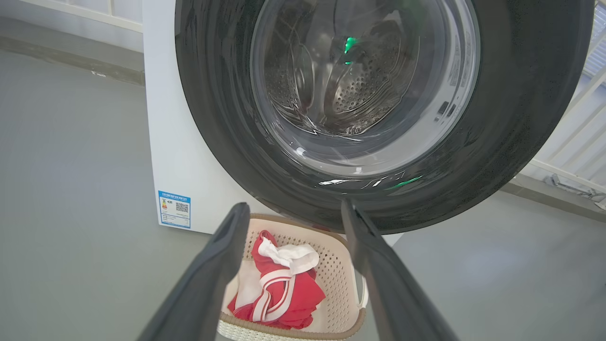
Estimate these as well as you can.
The blue label measures 0.069 meters across.
Between the blue label and the perforated drum, the distance is 0.448 meters.
